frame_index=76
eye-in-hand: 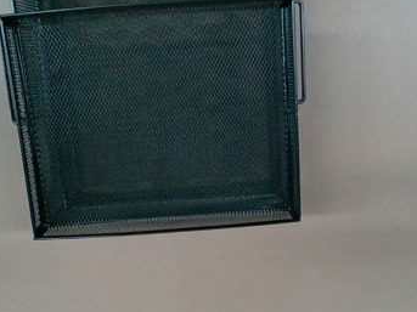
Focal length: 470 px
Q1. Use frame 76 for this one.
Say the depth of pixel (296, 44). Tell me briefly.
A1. From the lens, pixel (296, 44) is about 16.3 inches away.

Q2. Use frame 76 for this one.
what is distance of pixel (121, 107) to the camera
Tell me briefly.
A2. The picture puts pixel (121, 107) at a depth of 21.5 inches.

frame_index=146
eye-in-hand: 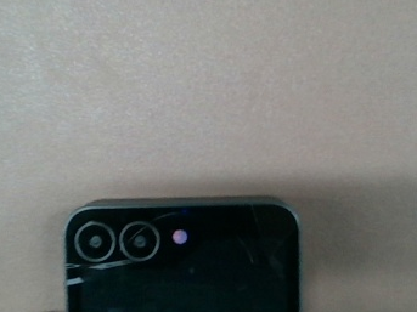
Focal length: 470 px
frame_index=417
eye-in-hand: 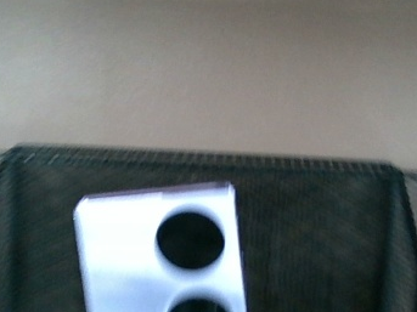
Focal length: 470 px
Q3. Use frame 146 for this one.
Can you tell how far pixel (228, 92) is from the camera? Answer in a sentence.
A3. As far as I can tell, pixel (228, 92) is 6.1 inches from the camera.

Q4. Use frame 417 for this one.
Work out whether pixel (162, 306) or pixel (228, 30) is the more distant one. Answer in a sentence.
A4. Of the pair pixel (162, 306) and pixel (228, 30), the one farther out is pixel (228, 30).

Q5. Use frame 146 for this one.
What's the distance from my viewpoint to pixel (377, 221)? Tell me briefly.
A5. The depth at pixel (377, 221) is 6.1 inches.

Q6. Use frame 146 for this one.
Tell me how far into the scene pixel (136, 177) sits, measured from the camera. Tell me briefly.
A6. Measured from the camera, pixel (136, 177) is 6.1 inches away.

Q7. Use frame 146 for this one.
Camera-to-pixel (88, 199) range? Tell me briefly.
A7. The depth at pixel (88, 199) is 6.1 inches.

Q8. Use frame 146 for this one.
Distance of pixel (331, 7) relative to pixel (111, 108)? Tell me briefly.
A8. The distance of pixel (111, 108) from pixel (331, 7) is about 3.1 inches.

